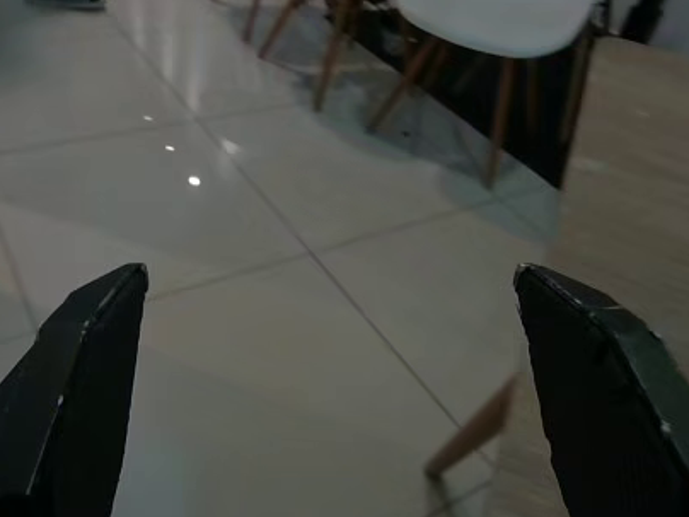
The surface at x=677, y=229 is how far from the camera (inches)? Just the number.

16.5

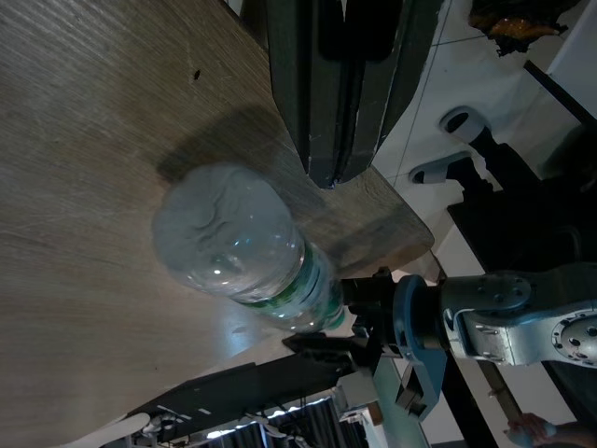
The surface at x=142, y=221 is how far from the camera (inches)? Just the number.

7.6

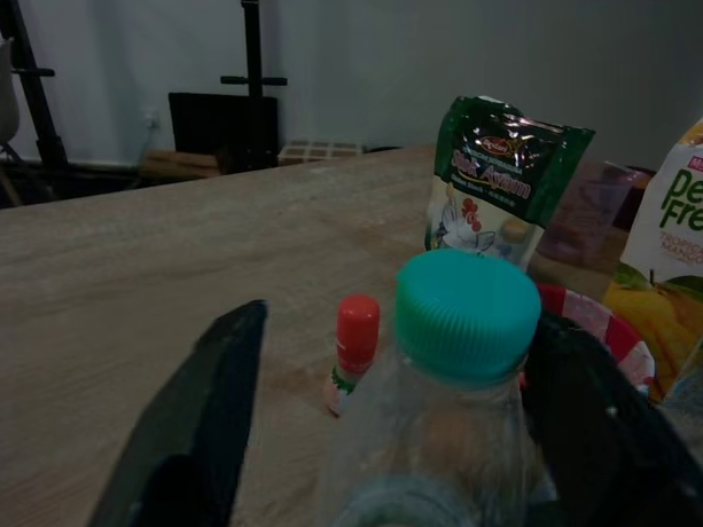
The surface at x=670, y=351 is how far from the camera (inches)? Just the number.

13.8

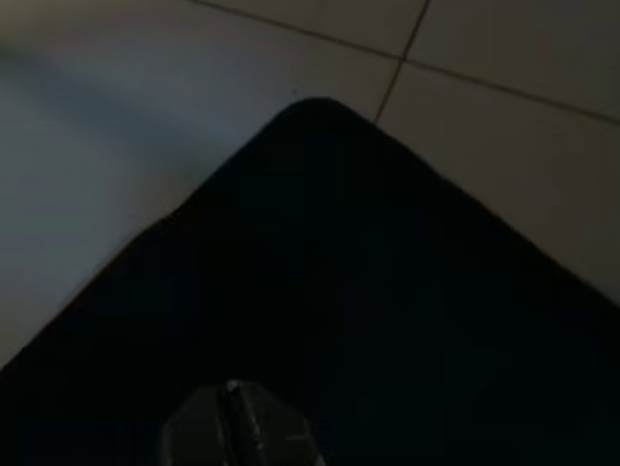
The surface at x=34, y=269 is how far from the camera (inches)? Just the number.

32.4

